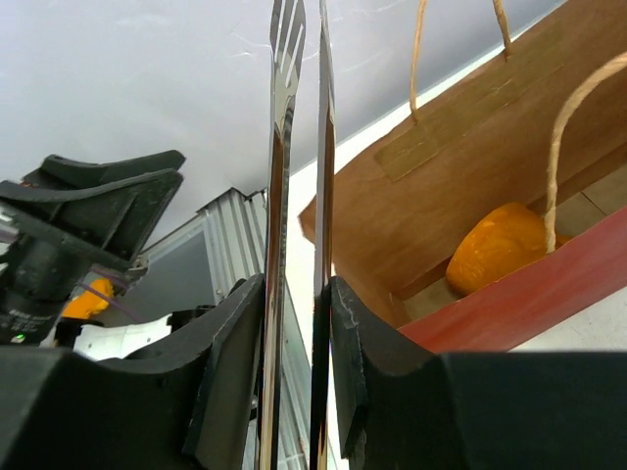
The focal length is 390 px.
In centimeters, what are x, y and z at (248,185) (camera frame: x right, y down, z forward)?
(-12.5, -10.6, 73.5)

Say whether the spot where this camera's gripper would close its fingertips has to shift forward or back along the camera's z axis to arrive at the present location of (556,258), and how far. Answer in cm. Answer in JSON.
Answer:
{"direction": "forward", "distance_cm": 7.8}

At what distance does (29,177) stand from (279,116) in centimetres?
28.2

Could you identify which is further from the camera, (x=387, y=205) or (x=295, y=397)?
(x=295, y=397)

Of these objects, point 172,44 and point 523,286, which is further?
point 172,44

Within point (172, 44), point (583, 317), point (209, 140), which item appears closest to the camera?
point (583, 317)

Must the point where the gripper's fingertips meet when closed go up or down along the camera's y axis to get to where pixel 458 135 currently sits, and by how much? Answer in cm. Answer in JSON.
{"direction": "up", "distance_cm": 9.9}

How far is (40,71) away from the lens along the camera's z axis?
1.570 feet

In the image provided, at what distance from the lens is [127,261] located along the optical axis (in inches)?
11.89

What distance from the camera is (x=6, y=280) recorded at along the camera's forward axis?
302mm

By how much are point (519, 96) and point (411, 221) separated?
0.13 metres

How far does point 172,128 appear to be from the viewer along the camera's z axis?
590mm

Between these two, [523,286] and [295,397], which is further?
[295,397]

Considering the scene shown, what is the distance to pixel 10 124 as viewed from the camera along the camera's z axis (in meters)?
0.52

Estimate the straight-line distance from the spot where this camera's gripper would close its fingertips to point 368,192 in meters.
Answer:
0.18

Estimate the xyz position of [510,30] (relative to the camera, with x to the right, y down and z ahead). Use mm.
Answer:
(313, -333, 602)

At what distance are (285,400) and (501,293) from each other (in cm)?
39.4

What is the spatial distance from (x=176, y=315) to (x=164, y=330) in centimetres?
2.6

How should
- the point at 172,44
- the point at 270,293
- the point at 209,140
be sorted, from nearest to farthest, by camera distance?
the point at 270,293 → the point at 172,44 → the point at 209,140

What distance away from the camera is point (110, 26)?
0.46m

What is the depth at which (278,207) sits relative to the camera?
148 millimetres

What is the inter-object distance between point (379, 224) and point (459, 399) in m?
0.32

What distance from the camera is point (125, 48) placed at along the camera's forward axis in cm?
48.1

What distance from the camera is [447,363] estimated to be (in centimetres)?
3.4

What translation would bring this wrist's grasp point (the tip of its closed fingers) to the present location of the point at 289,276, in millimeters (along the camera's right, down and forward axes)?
(-32, 40, 460)

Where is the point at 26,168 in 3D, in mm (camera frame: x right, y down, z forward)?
(-440, -110, 581)

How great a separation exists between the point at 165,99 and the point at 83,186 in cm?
26.1
